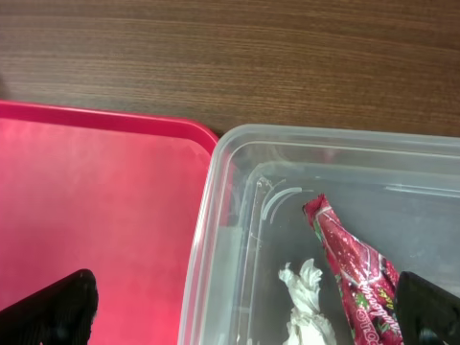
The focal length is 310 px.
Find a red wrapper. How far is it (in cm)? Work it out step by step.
Position in the image: (366, 273)
Endpoints: (336, 279), (387, 260)
Apparent size = √((387 - 336)² + (279 - 260)²) = 54 px
True size ≈ 3.8 cm
Distance = focal length · true size / apparent size = 310 · 3.8 / 54 = 21.8 cm
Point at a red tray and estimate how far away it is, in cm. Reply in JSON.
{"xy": [72, 182], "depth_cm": 27.4}
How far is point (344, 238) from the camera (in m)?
0.22
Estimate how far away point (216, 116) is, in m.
0.27
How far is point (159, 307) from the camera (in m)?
0.25
